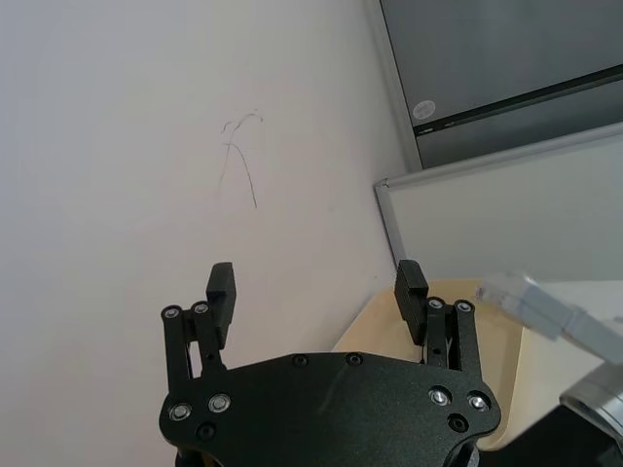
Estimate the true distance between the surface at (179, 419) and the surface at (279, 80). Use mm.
678 millimetres

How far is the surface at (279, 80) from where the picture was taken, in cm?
69.0 centimetres

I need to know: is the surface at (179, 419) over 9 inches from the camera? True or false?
False

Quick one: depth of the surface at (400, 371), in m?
0.109 metres

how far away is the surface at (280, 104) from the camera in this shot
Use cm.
68.6 centimetres

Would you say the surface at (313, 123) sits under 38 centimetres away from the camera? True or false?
False

